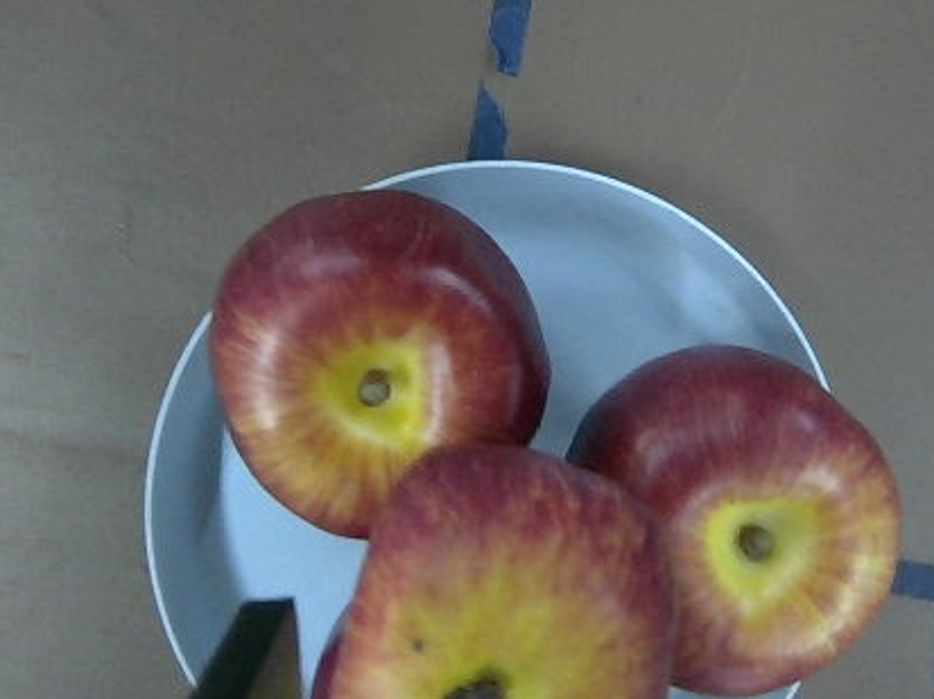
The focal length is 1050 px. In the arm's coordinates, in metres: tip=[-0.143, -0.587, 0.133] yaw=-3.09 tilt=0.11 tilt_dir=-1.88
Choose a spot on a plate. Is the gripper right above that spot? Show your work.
Plate: pixel (634, 279)
Where the gripper would land: (611, 610)
Offset right in the image ≈ 0.020 m
Offset up in the image ≈ 0.049 m
Image right, in the arm's axes = (cos(yaw), sin(yaw)) = (cos(-3.09), sin(-3.09)) = (-0.999, -0.052)
Image up, in the arm's axes = (-sin(yaw), cos(yaw)) = (0.052, -0.999)
Move = offset right × image right + offset up × image up = 0.020 × (-0.999, -0.052) + 0.049 × (0.052, -0.999) = (-0.017, -0.050) m
New position = tip + move = (-0.143, -0.587) + (-0.017, -0.050) = (-0.160, -0.637) m
Distance to move = √((-0.017)² + (-0.050)²) = 0.053 m
Lined up (within 0.02 m)? 0.053 ≥ 0.02, so no
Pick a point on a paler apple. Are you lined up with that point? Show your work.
Paler apple: pixel (498, 652)
Where the gripper would land: (611, 610)
Offset right in the image ≈ -0.018 m
Offset up in the image ≈ -0.005 m
Image right, in the arm's axes = (cos(yaw), sin(yaw)) = (cos(-3.09), sin(-3.09)) = (-0.999, -0.052)
Image up, in the arm's axes = (-sin(yaw), cos(yaw)) = (0.052, -0.999)
Move = offset right × image right + offset up × image up = -0.018 × (-0.999, -0.052) + (-0.005) × (0.052, -0.999) = (0.018, 0.006) m
New position = tip + move = (-0.143, -0.587) + (0.018, 0.006) = (-0.125, -0.581) m
Distance to move = √(0.018² + 0.006²) = 0.019 m
Lined up (within 0.02 m)? 0.019 < 0.02, so yes
